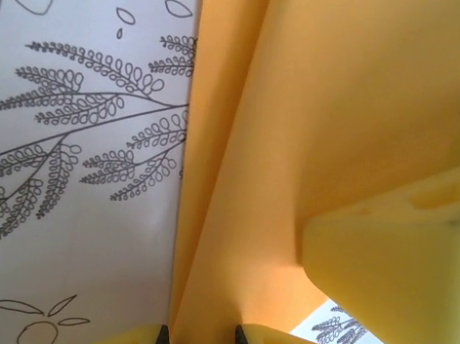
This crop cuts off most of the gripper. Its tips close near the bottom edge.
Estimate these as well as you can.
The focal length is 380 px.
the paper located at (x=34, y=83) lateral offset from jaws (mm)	34 left
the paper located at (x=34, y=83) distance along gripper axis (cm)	1
